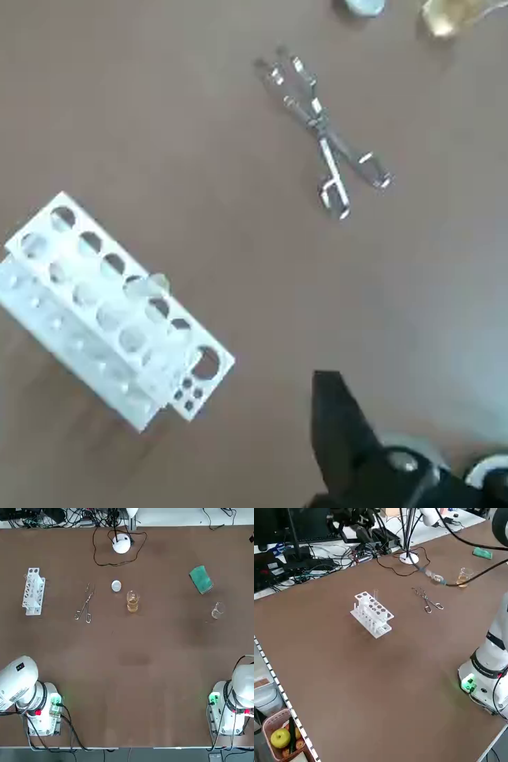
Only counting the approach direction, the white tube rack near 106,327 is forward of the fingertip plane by 12 inches.
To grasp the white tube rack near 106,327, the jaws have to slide left.
